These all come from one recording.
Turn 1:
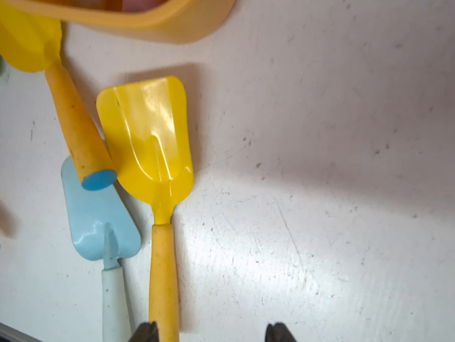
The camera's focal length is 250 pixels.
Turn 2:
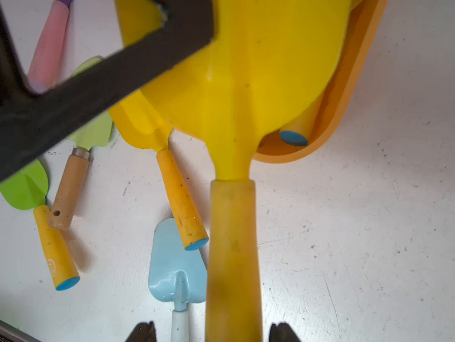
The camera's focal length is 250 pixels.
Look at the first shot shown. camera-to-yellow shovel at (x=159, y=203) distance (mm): 207
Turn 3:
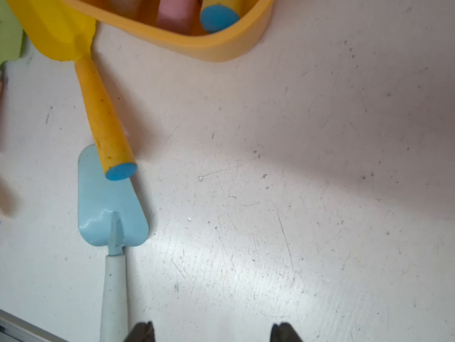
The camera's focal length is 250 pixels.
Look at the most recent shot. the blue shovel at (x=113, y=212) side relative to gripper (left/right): left
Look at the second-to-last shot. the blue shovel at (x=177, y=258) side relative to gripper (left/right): left
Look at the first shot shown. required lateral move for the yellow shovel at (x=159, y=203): left
